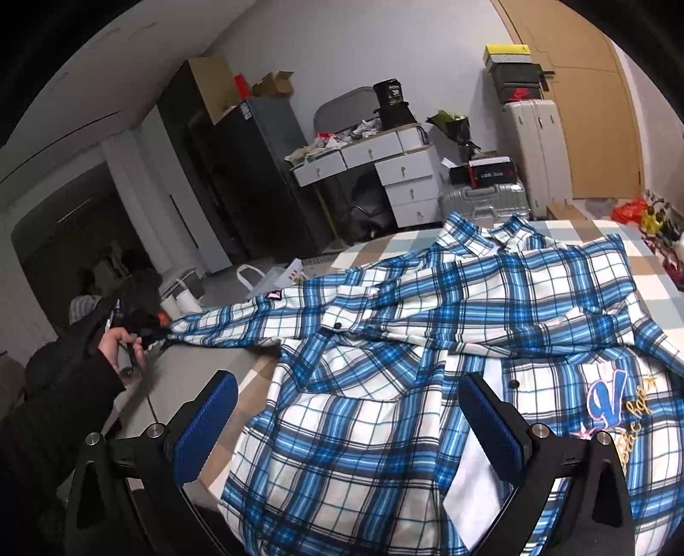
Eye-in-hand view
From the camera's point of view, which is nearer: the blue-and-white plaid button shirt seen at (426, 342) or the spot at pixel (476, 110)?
The blue-and-white plaid button shirt seen at (426, 342)
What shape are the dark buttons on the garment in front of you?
The buttons are round.
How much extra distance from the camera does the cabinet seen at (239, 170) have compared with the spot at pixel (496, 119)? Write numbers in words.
Seventy centimetres
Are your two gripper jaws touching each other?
No, my gripper jaws are apart.
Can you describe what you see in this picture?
A blue, white and black plaid shirt is spread out on a checked surface in front of my gripper, with a cluttered room containing a white desk, suitcases and a tan door behind it.
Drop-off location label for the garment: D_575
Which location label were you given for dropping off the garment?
The drop-off location label is D_575.
